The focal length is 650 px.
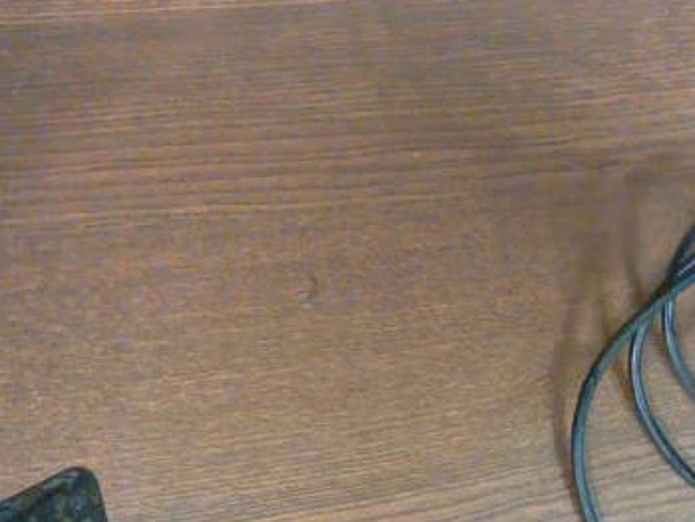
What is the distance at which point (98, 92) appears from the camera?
0.329m

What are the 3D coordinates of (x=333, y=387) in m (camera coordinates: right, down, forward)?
(-0.006, 0.058, 0.298)

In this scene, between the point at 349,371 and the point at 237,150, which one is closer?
the point at 349,371

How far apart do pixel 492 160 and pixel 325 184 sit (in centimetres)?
8.2

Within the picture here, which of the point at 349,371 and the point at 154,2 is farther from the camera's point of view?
the point at 154,2

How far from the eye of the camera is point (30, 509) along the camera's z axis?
0.267 feet

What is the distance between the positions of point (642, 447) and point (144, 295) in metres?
0.242

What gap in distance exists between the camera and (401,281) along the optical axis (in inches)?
11.99

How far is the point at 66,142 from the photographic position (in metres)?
0.325

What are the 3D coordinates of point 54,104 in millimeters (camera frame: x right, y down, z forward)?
(-138, -74, 329)

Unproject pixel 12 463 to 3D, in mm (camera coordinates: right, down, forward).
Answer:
(-146, 89, 300)

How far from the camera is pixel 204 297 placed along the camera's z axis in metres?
0.309

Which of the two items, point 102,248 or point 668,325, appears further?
point 102,248

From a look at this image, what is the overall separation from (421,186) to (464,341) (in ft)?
0.254

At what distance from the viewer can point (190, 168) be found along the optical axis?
32.0 cm

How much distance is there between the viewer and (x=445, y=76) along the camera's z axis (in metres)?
0.321

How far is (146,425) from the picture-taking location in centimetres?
30.0

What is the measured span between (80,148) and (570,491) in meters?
0.280

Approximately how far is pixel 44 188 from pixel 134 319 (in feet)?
0.250

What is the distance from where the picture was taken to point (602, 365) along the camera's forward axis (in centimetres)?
29.0

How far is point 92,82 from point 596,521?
1.032 ft
